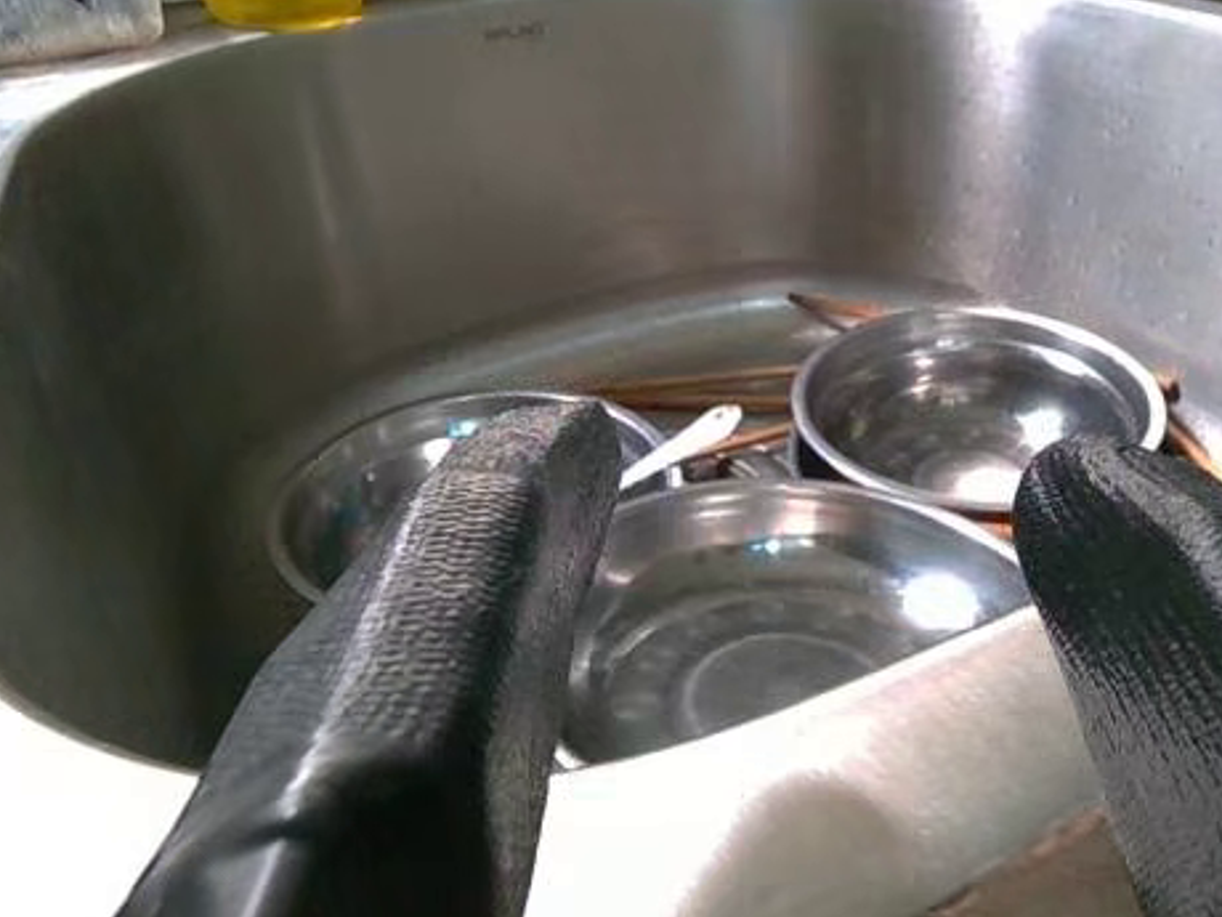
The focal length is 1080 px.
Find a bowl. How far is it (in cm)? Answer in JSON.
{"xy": [931, 405], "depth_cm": 50.7}
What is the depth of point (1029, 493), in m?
0.104
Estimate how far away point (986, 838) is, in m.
0.100
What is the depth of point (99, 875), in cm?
10.1
